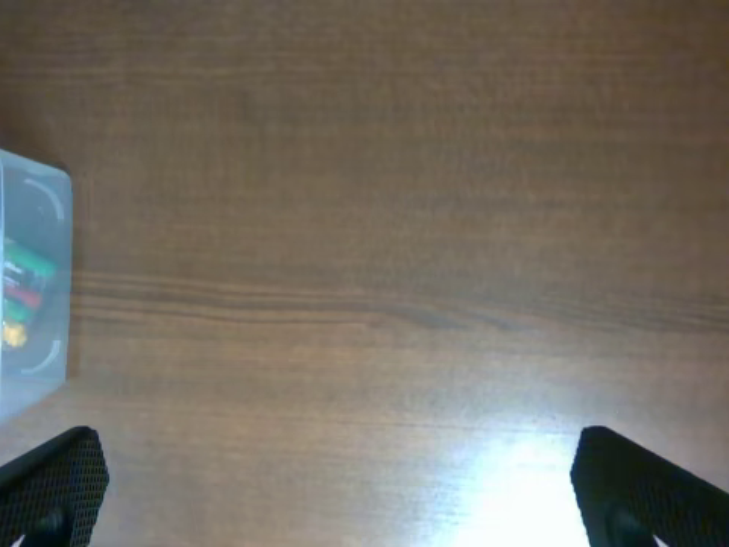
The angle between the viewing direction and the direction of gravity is 5 deg.
